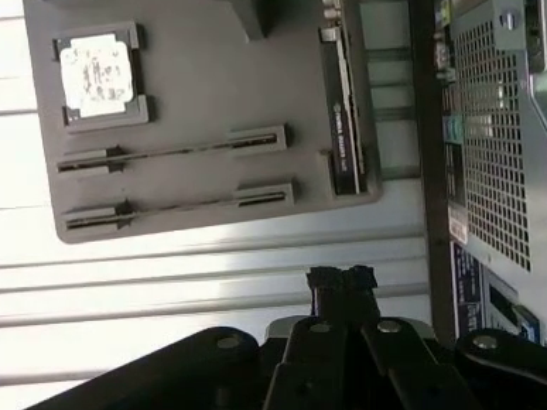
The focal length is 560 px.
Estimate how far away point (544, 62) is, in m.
0.219
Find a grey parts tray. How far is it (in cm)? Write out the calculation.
Location: (214, 135)
Opposite edges: (36, 92), (362, 44)
Apparent size = √((362 − 36)² + (92 − 44)²) = 330 px
Physical size ≈ 21.4 cm
Depth = focal length × physical size ÷ apparent size = 560 × 21.4 ÷ 330 = 36.3 cm
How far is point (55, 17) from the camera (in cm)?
35.8
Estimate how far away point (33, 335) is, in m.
0.374
